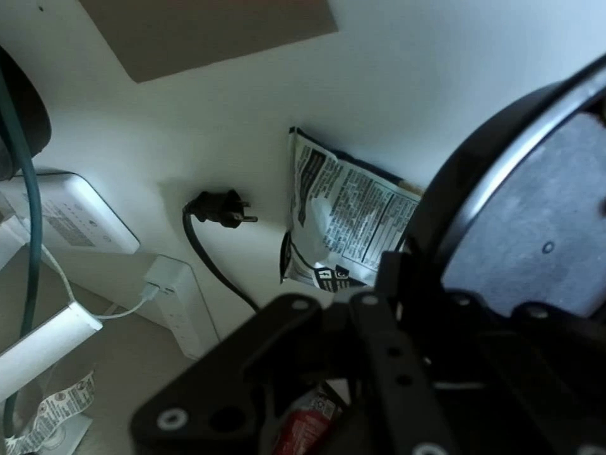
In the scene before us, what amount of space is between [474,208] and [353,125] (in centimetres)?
17.4

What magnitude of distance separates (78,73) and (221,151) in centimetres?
12.1

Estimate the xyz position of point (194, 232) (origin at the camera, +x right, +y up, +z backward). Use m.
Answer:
(-0.108, -0.005, -0.462)

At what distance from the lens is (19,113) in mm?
384

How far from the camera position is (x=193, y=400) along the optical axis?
0.090m

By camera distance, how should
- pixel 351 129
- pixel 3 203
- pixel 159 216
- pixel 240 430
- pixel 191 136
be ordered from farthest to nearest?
pixel 3 203 > pixel 159 216 > pixel 191 136 > pixel 351 129 > pixel 240 430

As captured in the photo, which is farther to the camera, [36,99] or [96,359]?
[96,359]

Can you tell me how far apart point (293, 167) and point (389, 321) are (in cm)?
22.5

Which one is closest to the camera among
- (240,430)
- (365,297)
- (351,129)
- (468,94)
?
(240,430)

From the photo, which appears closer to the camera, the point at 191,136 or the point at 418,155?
the point at 418,155

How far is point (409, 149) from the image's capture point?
0.282 meters

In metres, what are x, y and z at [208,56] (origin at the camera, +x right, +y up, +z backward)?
(-0.058, 0.105, -0.288)

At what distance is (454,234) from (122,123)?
0.327 metres

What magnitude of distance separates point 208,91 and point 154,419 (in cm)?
26.3

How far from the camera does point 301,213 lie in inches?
12.68

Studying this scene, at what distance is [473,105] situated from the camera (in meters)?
0.243

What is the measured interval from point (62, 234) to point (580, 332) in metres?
0.599

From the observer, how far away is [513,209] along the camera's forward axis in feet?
0.522

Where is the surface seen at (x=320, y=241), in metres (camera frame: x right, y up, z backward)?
(0.012, -0.009, -0.309)

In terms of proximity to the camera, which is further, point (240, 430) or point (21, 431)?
point (21, 431)

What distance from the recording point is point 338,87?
27.0cm

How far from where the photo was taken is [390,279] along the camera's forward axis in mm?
141

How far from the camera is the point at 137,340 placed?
68.3cm
